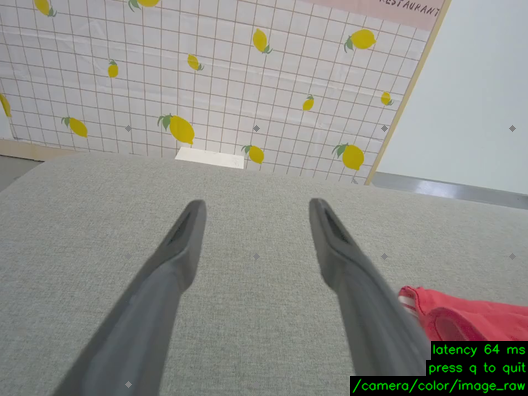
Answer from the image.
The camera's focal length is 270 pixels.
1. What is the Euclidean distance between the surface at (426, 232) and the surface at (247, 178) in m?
0.241
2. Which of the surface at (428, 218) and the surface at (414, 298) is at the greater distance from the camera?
surface at (428, 218)
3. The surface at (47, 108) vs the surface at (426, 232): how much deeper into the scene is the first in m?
0.449
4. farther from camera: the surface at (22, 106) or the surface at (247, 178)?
surface at (22, 106)
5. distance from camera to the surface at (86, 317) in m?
0.184
